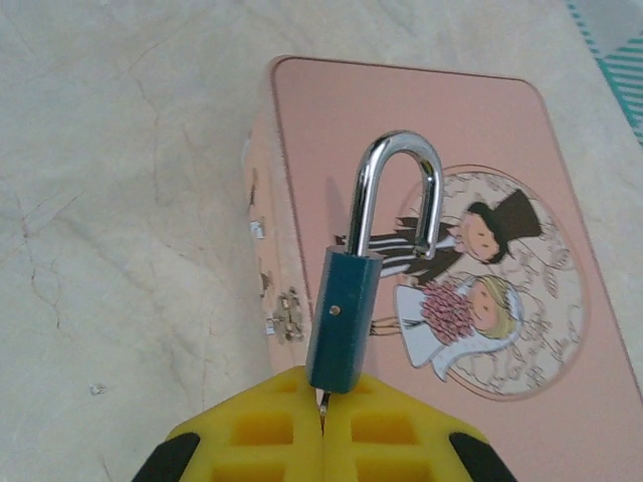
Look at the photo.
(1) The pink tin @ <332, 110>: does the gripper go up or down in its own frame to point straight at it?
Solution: up
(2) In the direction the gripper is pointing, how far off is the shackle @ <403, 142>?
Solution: about 0.7 centimeters
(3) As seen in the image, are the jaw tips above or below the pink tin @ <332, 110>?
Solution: below
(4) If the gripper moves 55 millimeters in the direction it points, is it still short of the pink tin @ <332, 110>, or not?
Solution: yes
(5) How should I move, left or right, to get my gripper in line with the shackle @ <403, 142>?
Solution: right
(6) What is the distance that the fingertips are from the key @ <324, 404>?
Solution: about 1.9 centimeters
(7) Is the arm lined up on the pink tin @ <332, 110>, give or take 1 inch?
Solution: no
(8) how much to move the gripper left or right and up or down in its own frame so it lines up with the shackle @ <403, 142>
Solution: 1.5 centimeters to the right, then 5.7 centimeters up
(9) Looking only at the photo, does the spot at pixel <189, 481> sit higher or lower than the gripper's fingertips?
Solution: lower
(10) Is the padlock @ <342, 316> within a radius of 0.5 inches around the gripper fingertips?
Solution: no
